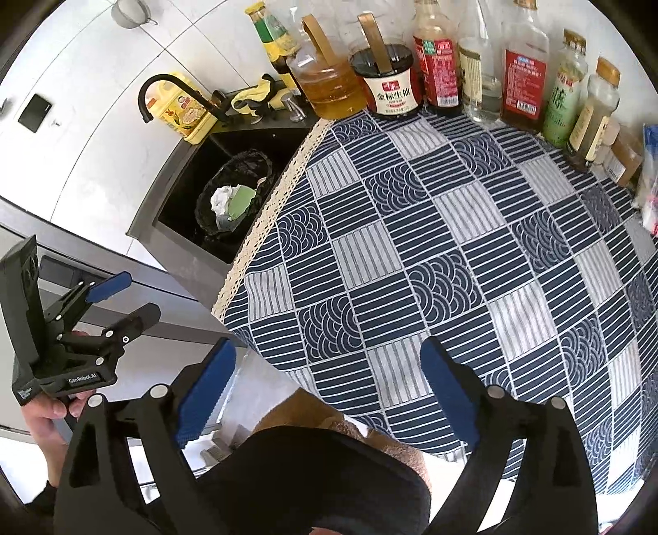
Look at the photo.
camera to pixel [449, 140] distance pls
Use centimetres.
30.6 centimetres.
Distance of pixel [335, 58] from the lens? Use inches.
11.3 inches.
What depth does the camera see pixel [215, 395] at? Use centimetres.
8.7 centimetres.
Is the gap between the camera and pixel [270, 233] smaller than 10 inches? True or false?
False.
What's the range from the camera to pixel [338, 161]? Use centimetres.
37.7 centimetres.
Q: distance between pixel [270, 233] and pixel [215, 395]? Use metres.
0.322 metres.
